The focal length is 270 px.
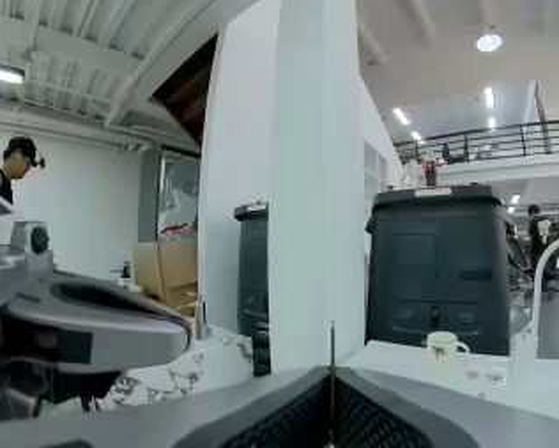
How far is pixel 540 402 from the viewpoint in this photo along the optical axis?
1.060ft

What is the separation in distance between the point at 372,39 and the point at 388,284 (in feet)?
18.794

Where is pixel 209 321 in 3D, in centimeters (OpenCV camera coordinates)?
(-40.5, 53.8, 146.1)

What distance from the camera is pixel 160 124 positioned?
3.275m

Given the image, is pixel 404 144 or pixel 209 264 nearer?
pixel 209 264

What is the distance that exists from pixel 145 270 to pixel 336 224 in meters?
1.350

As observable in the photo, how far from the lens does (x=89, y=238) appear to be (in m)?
3.285

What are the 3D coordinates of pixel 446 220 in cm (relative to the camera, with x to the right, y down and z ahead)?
(59.8, -2.0, 84.1)

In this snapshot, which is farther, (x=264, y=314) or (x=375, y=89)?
(x=375, y=89)

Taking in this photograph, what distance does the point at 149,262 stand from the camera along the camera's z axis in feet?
5.108

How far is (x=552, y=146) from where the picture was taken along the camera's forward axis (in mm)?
3488

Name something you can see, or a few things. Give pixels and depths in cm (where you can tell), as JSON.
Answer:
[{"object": "cup", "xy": [443, 349], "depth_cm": 52.5}, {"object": "spoon", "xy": [329, 346]}]

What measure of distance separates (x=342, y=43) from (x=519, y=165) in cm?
543.3

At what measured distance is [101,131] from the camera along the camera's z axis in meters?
3.162

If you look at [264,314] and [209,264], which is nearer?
[264,314]

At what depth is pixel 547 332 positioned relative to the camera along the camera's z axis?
1.733m

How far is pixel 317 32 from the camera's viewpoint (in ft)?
2.518

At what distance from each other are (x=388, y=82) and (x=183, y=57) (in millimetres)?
5104
